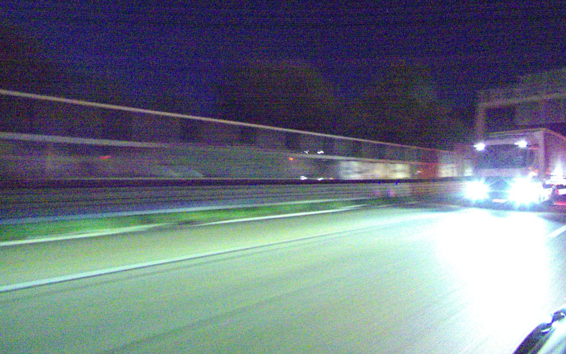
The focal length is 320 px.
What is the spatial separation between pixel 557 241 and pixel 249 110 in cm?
1558

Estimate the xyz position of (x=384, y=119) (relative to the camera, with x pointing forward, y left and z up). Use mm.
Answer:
(24623, -7813, 4255)

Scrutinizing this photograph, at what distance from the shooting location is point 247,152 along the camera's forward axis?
43.6ft

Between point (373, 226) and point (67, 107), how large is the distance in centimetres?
936

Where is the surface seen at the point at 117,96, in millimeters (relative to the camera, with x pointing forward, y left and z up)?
(10664, 5499, 2576)

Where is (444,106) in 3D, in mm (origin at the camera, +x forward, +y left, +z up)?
(29286, -14834, 6240)

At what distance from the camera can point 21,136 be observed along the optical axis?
8.52 meters

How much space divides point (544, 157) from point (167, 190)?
17674mm

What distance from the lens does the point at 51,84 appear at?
11.8 metres

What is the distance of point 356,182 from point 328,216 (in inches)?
273

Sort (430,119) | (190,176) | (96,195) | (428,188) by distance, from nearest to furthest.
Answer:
(96,195) → (190,176) → (428,188) → (430,119)

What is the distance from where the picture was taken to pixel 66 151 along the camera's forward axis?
9.13 metres

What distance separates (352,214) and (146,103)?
27.4 ft

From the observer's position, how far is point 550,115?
25333 millimetres

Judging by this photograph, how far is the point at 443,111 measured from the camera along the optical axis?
99.7ft

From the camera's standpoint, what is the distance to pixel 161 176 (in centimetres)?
1103

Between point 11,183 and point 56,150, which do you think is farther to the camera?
point 56,150

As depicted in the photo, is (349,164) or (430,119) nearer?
(349,164)

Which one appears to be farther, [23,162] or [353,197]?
[353,197]

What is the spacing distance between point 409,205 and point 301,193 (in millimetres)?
6616

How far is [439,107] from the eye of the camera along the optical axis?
28.5 metres

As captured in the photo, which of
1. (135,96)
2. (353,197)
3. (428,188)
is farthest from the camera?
(428,188)

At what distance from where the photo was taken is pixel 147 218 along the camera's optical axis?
9.70 metres
